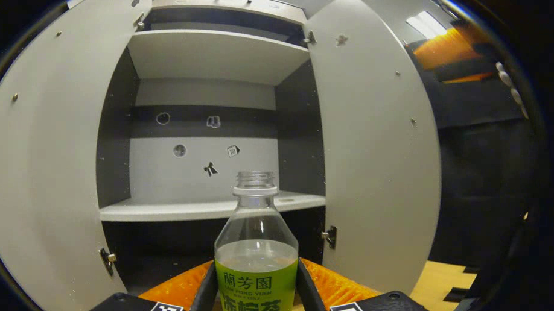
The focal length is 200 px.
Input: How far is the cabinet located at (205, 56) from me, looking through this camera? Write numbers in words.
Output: Forty-four centimetres
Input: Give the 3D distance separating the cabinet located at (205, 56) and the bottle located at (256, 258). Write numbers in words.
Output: Fifty-four centimetres
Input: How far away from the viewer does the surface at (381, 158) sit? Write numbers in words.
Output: Twenty-nine centimetres
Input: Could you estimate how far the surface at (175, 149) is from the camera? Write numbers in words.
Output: Fifty-two centimetres
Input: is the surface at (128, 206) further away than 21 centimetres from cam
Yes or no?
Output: Yes
